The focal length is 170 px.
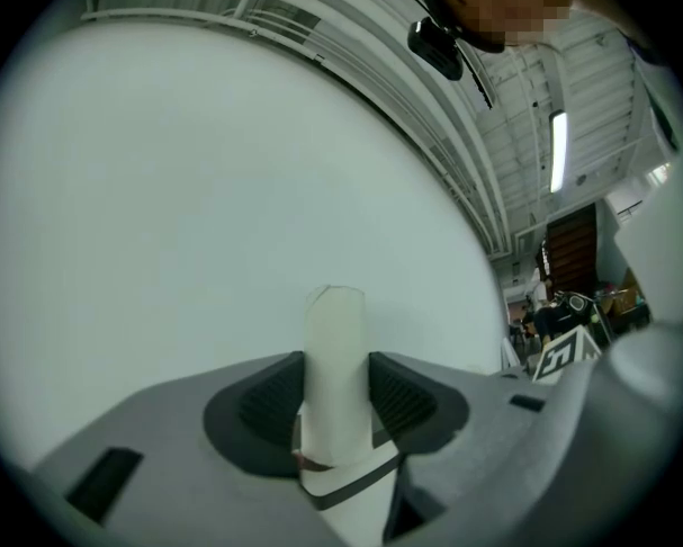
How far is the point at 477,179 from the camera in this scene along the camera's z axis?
1270mm

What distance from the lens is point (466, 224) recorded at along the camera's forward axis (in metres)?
1.711

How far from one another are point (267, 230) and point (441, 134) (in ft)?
5.188

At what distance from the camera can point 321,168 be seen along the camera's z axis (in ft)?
1.188

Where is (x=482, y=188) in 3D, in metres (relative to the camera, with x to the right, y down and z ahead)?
(1.481, -0.883, 1.367)

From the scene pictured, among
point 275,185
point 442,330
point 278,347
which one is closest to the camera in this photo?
point 278,347

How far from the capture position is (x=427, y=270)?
0.555 meters

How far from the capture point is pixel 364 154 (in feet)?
1.753

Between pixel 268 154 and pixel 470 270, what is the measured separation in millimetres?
1470

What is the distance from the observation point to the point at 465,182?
1433mm

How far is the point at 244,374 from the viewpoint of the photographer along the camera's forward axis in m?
0.069

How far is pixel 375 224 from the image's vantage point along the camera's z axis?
431mm

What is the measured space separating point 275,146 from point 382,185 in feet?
1.230

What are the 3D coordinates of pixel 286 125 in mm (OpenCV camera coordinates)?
(-140, -377, 336)

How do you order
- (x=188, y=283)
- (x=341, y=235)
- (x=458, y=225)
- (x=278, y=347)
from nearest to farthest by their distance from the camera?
(x=188, y=283) → (x=278, y=347) → (x=341, y=235) → (x=458, y=225)

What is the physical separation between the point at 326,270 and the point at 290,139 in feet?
1.095

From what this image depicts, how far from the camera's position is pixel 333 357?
0.339 feet

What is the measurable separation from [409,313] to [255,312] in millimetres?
355

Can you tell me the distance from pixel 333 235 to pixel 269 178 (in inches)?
6.30

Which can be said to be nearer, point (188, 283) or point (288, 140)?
point (188, 283)

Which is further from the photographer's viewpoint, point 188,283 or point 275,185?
point 275,185

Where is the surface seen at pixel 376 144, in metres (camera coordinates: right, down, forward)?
(0.161, -0.590, 0.654)

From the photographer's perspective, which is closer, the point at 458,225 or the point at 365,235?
the point at 365,235
